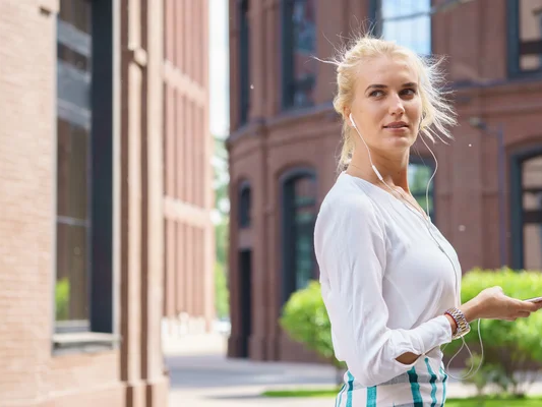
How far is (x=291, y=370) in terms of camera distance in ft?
98.4

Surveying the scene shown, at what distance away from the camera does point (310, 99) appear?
34.2m

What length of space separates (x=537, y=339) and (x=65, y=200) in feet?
23.9

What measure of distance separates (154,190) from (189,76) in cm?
4994

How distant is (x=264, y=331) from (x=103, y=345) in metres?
20.9

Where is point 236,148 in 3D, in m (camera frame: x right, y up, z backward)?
(-1.14, 1.83, -37.63)

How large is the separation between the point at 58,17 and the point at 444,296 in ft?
39.8

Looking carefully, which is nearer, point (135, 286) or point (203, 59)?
point (135, 286)

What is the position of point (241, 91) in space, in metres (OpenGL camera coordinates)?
(-0.97, 3.71, -37.54)

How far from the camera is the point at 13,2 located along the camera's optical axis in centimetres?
1141

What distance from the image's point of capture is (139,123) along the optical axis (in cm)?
1550

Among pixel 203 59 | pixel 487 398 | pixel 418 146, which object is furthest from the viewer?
pixel 203 59

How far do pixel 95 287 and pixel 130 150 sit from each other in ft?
6.27

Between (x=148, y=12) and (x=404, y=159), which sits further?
(x=148, y=12)

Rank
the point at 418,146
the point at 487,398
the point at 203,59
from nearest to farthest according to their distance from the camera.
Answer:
the point at 487,398
the point at 418,146
the point at 203,59

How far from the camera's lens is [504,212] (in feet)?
96.7

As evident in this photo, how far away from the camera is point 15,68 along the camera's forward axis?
37.1 feet

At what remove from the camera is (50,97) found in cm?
1198

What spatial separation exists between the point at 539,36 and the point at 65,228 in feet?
62.6

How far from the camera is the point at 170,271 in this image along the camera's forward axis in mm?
59537

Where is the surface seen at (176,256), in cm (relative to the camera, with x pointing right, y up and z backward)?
(-505, -285, -6082)

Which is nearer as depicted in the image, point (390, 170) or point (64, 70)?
point (390, 170)

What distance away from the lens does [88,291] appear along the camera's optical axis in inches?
570
